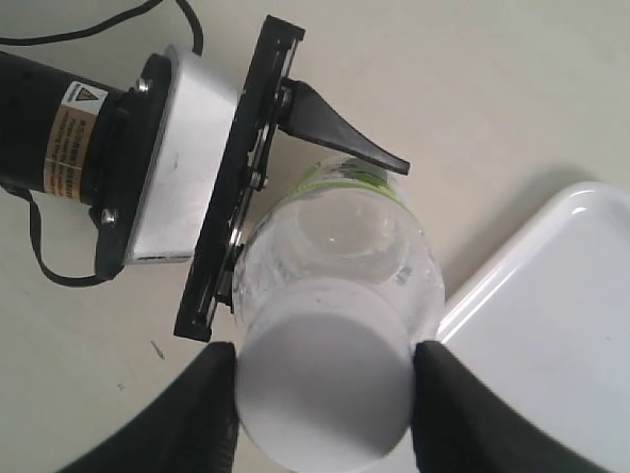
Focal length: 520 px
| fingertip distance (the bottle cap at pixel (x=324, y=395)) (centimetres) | 2 |
